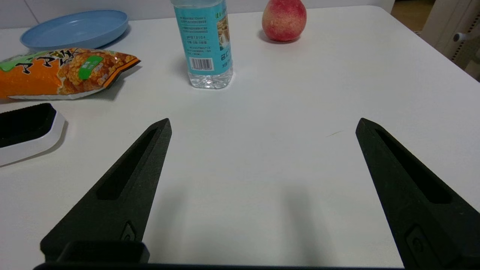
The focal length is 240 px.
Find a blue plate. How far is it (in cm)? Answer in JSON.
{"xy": [87, 29], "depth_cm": 53.7}
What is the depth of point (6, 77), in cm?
32.0
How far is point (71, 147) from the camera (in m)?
0.272
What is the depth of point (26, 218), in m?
0.210
